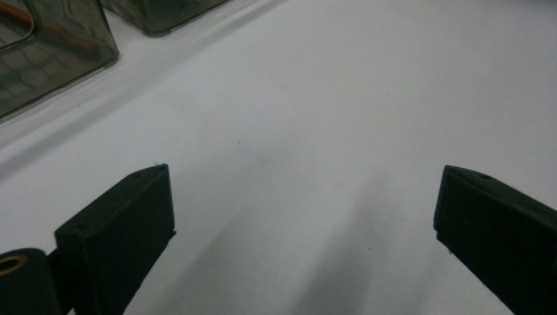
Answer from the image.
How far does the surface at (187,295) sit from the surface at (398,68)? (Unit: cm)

19.4 cm

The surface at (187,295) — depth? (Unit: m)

0.106 m

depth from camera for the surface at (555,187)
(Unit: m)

0.158 m

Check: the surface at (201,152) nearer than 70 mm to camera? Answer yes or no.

no

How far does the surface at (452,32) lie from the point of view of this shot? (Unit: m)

0.246 m

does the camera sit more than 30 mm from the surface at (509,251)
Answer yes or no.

yes

